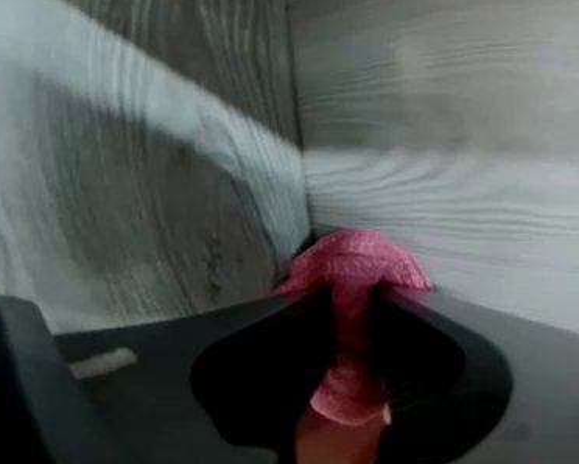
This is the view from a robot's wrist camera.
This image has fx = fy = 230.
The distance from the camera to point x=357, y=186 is 10.0 cm.
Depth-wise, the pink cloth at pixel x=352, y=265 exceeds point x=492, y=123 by 5.3 cm.
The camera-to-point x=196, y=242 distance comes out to 8.9 cm.
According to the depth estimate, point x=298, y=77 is 9.7 cm from the camera.
